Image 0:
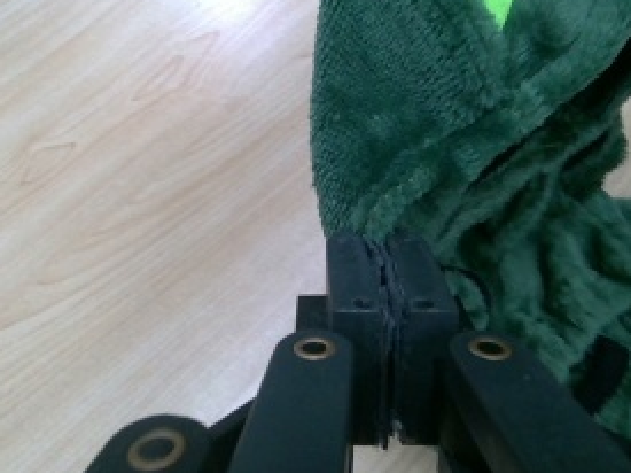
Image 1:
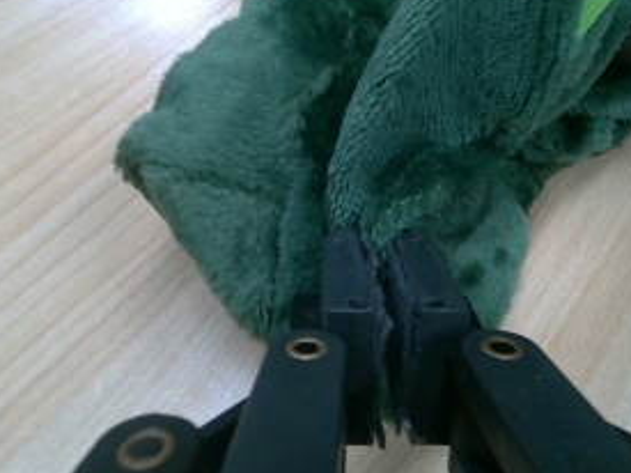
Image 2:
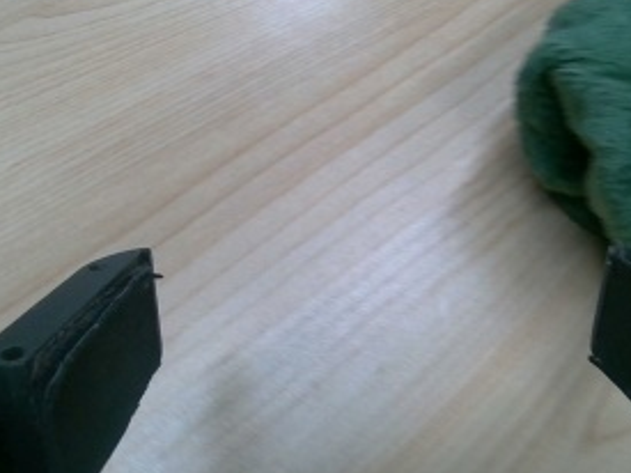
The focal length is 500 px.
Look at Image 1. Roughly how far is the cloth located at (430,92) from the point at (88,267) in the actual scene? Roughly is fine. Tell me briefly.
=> They're about 12 centimetres apart.
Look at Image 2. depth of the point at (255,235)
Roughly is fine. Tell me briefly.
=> It's about 16 centimetres away.
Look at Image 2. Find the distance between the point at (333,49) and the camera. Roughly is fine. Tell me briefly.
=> About 19 centimetres from the camera.
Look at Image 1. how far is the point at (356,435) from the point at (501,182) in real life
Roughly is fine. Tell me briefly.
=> 7 centimetres
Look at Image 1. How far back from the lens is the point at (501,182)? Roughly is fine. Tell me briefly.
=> Somewhere near 12 centimetres.
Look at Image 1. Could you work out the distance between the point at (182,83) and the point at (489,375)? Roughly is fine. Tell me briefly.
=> About 9 centimetres, straight-line.
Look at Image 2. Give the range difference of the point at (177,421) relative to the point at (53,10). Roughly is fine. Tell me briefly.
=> Looks like -6 centimetres.
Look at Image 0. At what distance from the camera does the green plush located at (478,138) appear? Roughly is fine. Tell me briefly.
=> Depth: 10 centimetres.
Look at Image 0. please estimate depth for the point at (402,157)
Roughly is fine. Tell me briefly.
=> Roughly 10 centimetres from the viewpoint.
